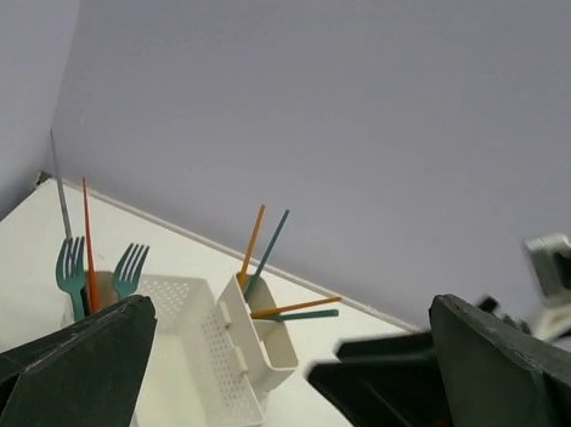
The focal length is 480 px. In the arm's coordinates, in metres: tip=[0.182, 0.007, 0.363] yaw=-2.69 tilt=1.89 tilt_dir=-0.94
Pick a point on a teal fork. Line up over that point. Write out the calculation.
Teal fork: at (69, 268)
Going straight down, the gripper lands: below the image
Error right in the image ≈ -0.109 m
Error up in the image ≈ 0.184 m
Image right, in the arm's axes = (cos(yaw), sin(yaw)) = (cos(-2.69), sin(-2.69)) = (-0.900, -0.436)
Image up, in the arm's axes = (-sin(yaw), cos(yaw)) = (0.436, -0.900)
Move = error right × image right + error up × image up = -0.109 × (-0.900, -0.436) + 0.184 × (0.436, -0.900) = (0.178, -0.118) m
New position = tip + move = (0.182, 0.007) + (0.178, -0.118) = (0.360, -0.111) m
Length of the move = √(0.178² + (-0.118)²) = 0.214 m
Lined up before moving (within 0.02 m)? 0.214 ≥ 0.02, so no
